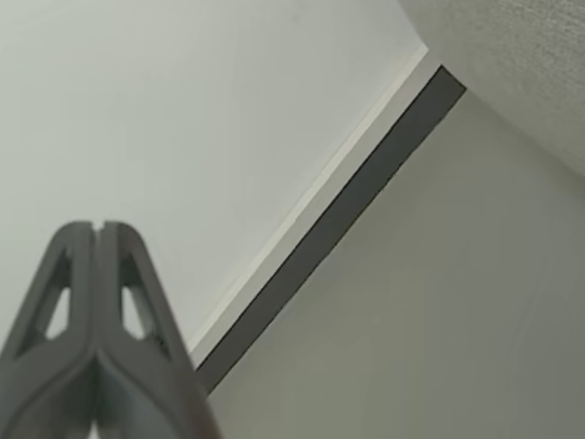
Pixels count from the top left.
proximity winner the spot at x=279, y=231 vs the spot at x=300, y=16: spot at x=300, y=16
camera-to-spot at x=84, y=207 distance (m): 0.696
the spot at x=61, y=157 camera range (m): 0.668
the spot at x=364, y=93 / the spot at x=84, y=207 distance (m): 0.297
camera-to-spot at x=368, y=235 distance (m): 0.811
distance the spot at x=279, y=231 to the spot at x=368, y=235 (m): 0.093
